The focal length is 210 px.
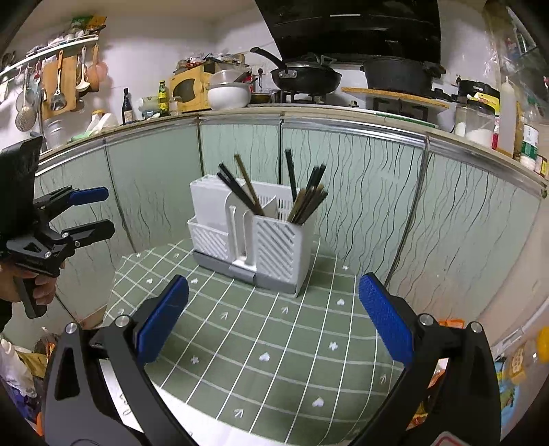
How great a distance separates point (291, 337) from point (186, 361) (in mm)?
174

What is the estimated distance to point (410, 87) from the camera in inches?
20.04

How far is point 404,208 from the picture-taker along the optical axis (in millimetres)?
506

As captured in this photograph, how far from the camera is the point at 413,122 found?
427 mm

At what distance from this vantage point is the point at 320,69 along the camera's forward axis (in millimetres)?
674

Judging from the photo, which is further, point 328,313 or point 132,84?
point 132,84

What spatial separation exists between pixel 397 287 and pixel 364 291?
2.094ft

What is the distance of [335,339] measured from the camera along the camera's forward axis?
29.6 centimetres

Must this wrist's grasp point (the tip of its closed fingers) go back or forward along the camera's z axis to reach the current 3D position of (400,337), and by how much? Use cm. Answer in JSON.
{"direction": "back", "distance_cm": 6.6}

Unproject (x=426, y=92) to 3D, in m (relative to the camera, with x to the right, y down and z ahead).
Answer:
(0.546, -0.451, 0.493)

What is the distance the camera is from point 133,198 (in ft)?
2.368

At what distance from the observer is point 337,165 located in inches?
23.15

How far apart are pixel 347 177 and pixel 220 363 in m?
0.559

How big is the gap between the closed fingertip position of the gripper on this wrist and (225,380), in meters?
0.233

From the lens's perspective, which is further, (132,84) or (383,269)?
(132,84)

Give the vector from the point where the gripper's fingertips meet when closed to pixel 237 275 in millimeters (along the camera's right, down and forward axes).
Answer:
(-68, 69, 258)

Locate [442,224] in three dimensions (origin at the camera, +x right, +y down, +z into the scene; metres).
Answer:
(0.464, 0.013, 0.435)

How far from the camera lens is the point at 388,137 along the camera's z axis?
46.2 centimetres

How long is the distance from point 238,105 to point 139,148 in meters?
0.437

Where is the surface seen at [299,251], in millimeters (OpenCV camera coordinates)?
(41, 49, 319)

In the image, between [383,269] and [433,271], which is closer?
[433,271]

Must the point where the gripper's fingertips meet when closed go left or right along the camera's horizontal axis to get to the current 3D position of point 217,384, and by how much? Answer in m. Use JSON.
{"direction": "left", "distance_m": 0.080}

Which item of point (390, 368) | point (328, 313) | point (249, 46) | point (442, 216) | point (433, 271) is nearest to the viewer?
point (390, 368)

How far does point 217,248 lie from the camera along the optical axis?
401mm

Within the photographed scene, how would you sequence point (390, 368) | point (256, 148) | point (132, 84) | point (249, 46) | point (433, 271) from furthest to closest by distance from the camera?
point (249, 46) → point (132, 84) → point (256, 148) → point (433, 271) → point (390, 368)

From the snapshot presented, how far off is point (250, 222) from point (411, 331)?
0.295 meters

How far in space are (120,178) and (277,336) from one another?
772 mm
